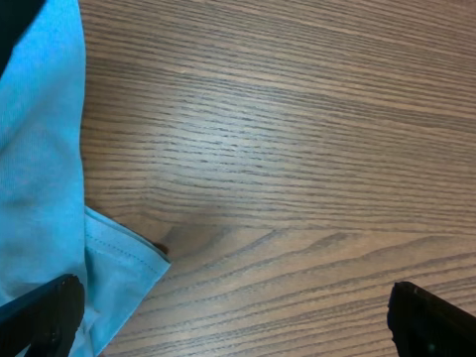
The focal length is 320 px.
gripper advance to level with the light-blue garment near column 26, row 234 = 2.4 inches
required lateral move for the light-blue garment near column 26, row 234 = left
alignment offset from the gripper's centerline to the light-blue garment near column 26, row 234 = 4.2 inches left, 0.9 inches down
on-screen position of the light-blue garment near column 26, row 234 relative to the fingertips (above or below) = above
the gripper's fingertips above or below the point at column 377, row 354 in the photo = above
